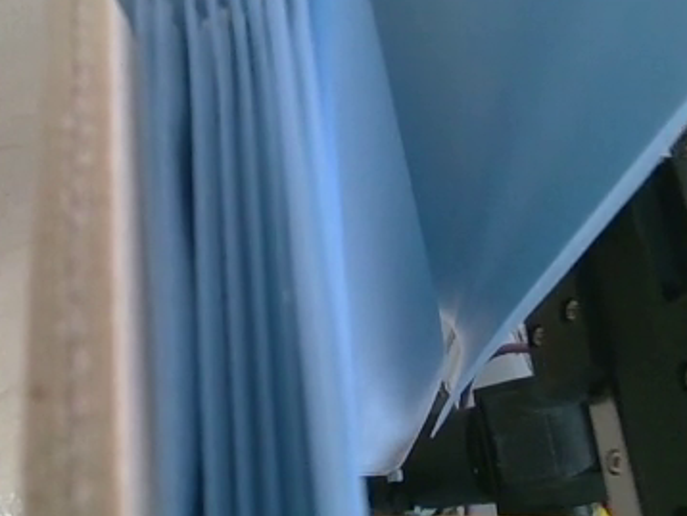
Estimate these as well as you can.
<question>Does pixel (94, 142) sit beyond the 90 mm mark from the camera? Answer yes or no.</question>
<answer>no</answer>
<question>Is pixel (37, 37) or pixel (273, 4) the nearer one?</question>
<answer>pixel (273, 4)</answer>
<question>The card holder at (252, 298) is how far from the camera? Report lengths in mm. Roughly is fine. Digits only.</question>
<answer>55</answer>
